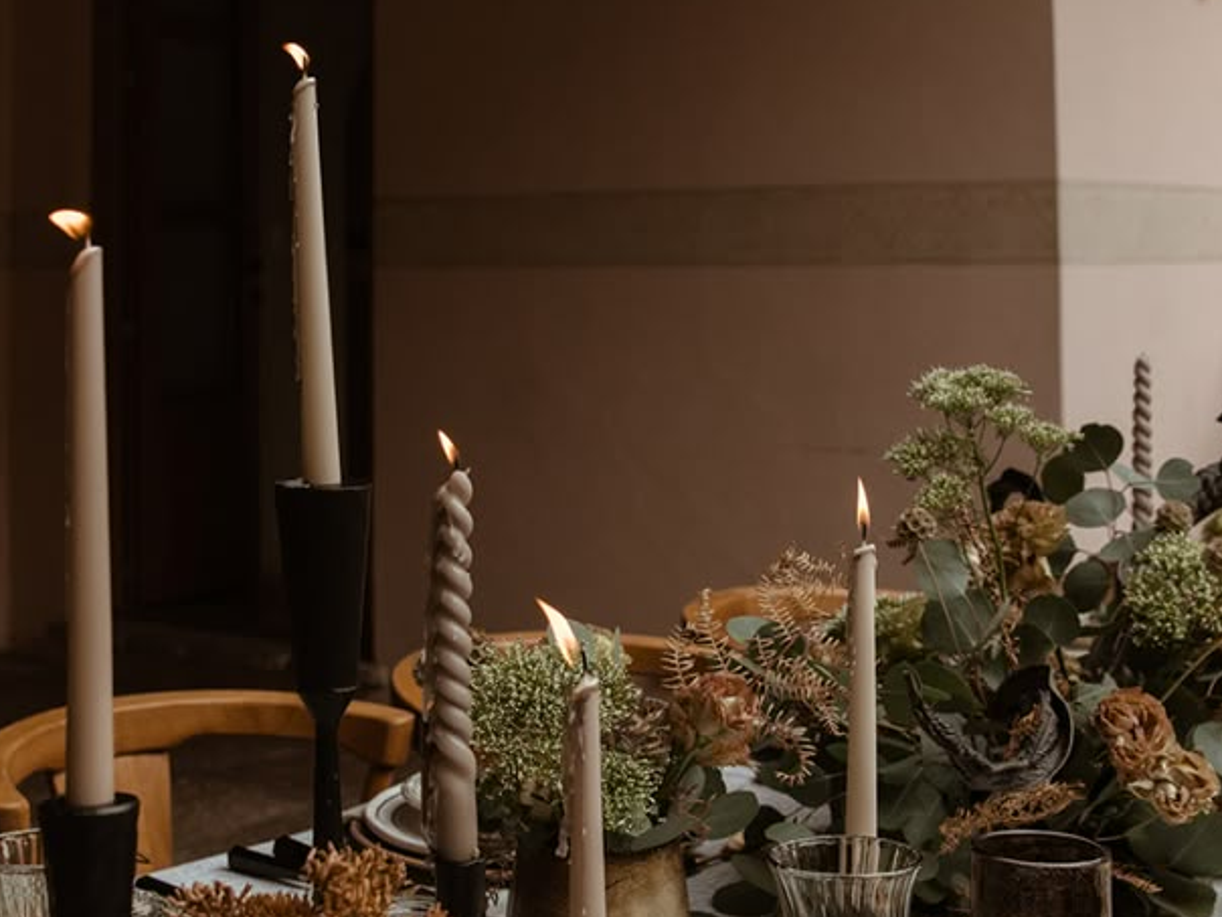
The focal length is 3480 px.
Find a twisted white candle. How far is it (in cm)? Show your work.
Position in the image: (450, 669)
Edges: (450, 442), (450, 861)
Apparent size = 861 - 442 = 419 px
Physical size ~ 21.5 cm
Distance from the camera = focal length * physical size / apparent size = 3480 * 21.5 / 419 = 178.6 cm
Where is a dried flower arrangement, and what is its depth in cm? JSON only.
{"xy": [1040, 652], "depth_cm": 238.8}
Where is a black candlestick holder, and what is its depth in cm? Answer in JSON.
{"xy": [328, 693], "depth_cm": 187.2}
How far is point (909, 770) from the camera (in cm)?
231.7
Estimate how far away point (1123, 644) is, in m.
2.48
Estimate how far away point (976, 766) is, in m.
2.24
